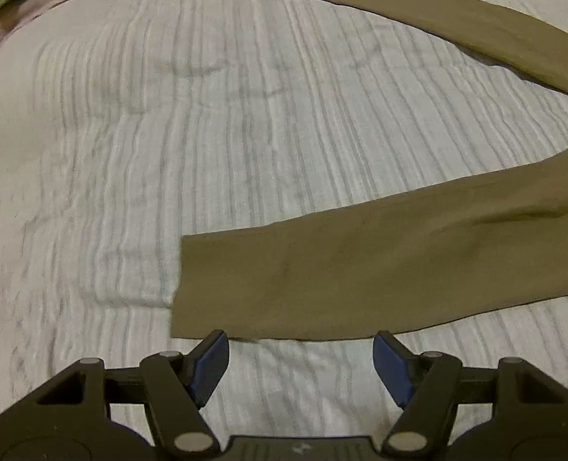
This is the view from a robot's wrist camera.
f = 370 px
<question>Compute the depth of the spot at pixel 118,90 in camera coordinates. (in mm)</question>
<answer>479 mm.</answer>
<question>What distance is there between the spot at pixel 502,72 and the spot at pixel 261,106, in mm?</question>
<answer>315 mm.</answer>
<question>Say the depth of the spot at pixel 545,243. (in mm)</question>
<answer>289 mm.</answer>
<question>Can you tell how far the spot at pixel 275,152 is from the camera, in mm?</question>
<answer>389 mm.</answer>
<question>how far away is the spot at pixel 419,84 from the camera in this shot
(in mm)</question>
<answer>397 mm.</answer>
